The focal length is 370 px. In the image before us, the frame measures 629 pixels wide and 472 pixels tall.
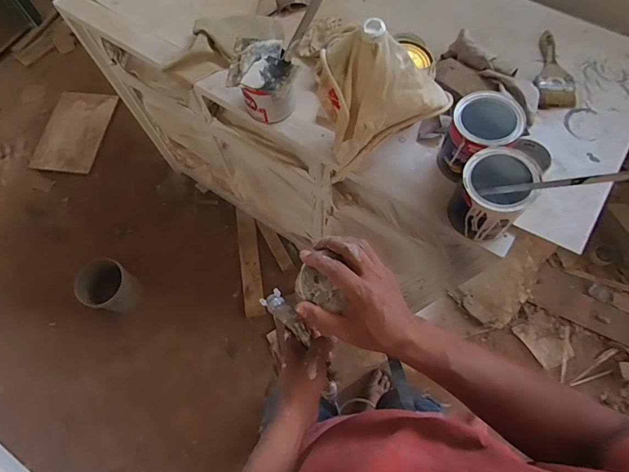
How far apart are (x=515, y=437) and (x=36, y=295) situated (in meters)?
1.85

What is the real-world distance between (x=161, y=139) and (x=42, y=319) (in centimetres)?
90.8

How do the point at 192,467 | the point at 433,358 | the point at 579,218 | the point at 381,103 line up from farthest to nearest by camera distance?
1. the point at 192,467
2. the point at 579,218
3. the point at 381,103
4. the point at 433,358

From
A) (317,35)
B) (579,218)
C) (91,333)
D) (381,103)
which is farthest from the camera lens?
(91,333)

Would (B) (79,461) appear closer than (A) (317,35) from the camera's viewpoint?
No

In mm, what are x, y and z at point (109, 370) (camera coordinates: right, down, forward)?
(-840, 549, 1493)

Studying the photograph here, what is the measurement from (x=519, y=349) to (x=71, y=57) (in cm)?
262.3

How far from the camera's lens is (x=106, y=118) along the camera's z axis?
1856 millimetres

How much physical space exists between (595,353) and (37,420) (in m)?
2.11

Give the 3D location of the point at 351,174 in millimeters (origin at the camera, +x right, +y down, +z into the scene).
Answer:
(70, -120, 733)

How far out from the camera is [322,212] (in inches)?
43.39

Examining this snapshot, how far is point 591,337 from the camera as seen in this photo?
147.3 centimetres

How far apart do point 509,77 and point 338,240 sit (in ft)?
1.84

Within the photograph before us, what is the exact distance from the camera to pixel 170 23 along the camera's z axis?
34.68 inches

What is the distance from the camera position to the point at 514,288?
149.7 centimetres

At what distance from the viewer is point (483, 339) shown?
57.99 inches

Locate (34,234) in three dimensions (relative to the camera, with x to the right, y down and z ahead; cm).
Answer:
(-130.5, -0.6, 168.1)

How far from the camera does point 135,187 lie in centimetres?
173.0

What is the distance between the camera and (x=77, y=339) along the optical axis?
4.906 ft

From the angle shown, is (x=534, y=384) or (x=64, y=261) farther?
(x=64, y=261)

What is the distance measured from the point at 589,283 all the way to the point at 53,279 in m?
2.25

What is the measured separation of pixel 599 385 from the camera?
144.2cm

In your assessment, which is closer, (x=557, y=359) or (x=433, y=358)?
(x=433, y=358)
